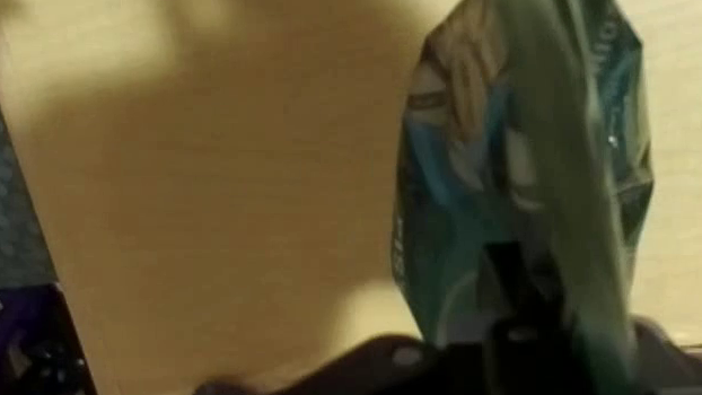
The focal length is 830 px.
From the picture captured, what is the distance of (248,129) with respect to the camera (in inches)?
18.19

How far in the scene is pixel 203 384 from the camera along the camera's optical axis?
50.3cm

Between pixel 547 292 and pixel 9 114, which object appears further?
pixel 9 114

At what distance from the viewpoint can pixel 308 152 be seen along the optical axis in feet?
1.50

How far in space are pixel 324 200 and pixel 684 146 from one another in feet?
0.64

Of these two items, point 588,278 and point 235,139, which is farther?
point 235,139

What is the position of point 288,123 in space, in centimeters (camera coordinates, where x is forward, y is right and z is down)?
(45.7, -3.4, -4.0)

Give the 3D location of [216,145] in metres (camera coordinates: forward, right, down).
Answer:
(0.468, -0.075, -0.029)

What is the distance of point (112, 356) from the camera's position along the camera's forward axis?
517 millimetres

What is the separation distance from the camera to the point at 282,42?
447 mm

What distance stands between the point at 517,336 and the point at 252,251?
1.192 ft

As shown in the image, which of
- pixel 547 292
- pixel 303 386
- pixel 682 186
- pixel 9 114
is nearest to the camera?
pixel 303 386

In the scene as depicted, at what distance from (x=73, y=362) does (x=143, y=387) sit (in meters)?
1.12

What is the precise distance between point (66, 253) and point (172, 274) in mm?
68

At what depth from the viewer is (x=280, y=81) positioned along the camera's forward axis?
452 millimetres

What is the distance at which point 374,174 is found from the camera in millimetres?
455

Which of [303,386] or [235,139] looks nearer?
[303,386]

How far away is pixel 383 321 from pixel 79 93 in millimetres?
216

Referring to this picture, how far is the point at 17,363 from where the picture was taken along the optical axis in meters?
1.54

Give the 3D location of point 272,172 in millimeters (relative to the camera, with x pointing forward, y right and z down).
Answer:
(466, -44, -14)

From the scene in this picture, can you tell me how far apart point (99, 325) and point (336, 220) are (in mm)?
168

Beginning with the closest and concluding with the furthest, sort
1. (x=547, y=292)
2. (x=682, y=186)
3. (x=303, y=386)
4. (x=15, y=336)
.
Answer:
(x=303, y=386)
(x=547, y=292)
(x=682, y=186)
(x=15, y=336)

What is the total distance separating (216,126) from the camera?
0.47 metres
